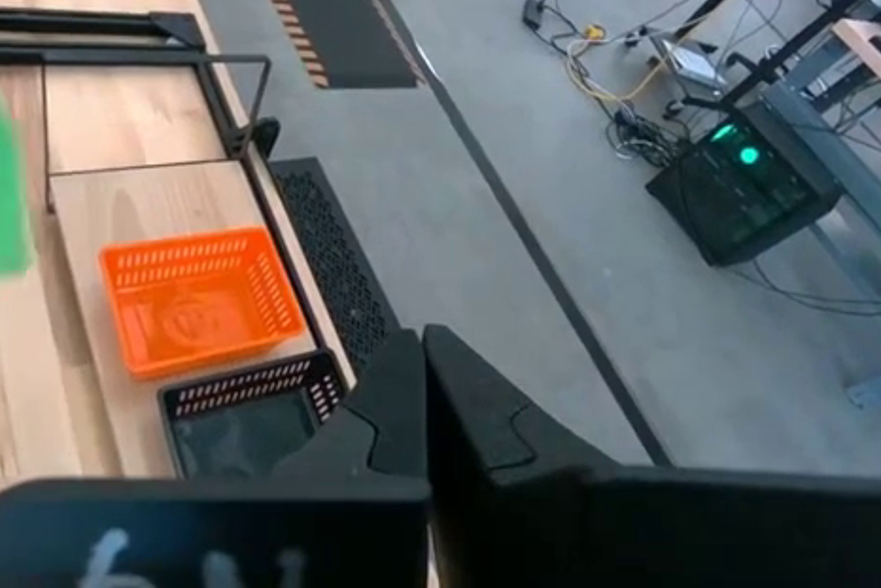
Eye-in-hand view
Tell me the width of the orange basket at <203, 303> in the real world. Give it in centimeters.
around 15.7 centimetres
How far is it from the black basket at <244, 416> over to the orange basket at <203, 303> (centimeters)?
around 11.5 centimetres
